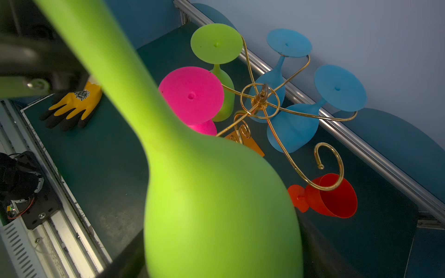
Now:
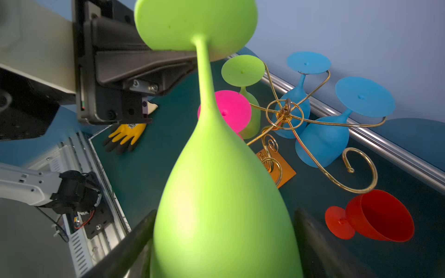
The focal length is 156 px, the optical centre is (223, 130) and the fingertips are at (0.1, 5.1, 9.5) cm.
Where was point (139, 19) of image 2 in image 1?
out of view
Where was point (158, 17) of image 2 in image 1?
out of view
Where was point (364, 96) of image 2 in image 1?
[340, 88]
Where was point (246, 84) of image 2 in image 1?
[220, 62]
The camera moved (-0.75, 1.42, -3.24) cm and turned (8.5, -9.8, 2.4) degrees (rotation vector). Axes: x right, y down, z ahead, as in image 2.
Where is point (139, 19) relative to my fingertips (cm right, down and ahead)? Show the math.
In image 1: out of view, so can't triangulate
Estimated depth ≈ 9.6 cm
Right of the camera ≈ -5.2 cm
Down from the camera ≈ -6.4 cm
From the fingertips = (right, down, depth) − fingertips = (-5.2, -6.4, 9.6) − (0.1, 5.1, 9.5) = (-5.3, -11.5, 0.1) cm
Would the fingertips close on that exact spot? no
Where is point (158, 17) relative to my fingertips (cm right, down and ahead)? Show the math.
In image 1: out of view, so can't triangulate
Estimated depth ≈ 9.7 cm
Right of the camera ≈ -4.0 cm
Down from the camera ≈ -6.5 cm
From the fingertips = (right, down, depth) − fingertips = (-4.0, -6.5, 9.7) − (0.1, 5.1, 9.5) = (-4.1, -11.6, 0.2) cm
Would the fingertips close on that exact spot? no
